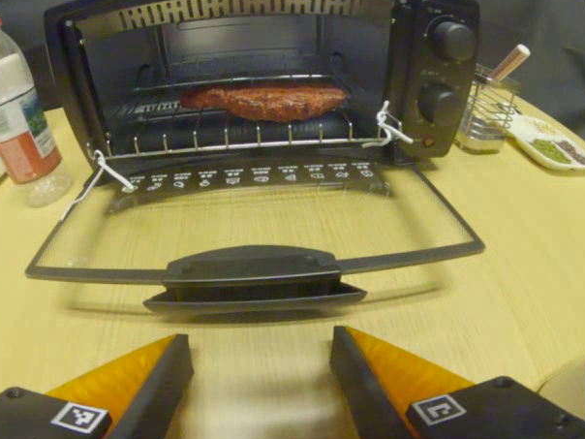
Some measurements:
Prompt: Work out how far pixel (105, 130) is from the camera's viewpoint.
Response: Approx. 231mm.

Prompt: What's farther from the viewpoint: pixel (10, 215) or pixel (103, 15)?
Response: Pixel (10, 215).

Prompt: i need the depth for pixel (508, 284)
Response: Approx. 191mm.

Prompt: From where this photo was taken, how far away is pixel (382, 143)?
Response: Approx. 267mm.

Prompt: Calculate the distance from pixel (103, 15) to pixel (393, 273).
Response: Approx. 303mm.

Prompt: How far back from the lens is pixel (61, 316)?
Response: Approx. 161mm.

